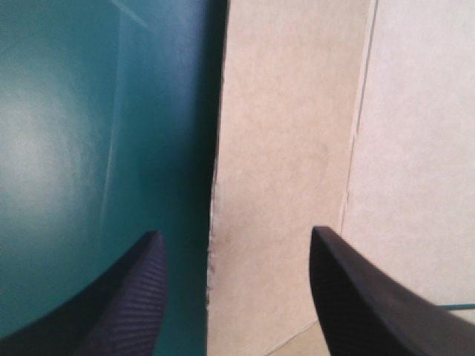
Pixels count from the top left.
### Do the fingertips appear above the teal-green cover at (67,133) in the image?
No.

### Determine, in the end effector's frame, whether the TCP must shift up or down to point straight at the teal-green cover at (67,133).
up

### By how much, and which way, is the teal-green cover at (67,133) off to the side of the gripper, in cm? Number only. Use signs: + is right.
-8.2

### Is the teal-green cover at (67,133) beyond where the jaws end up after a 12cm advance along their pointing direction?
No.

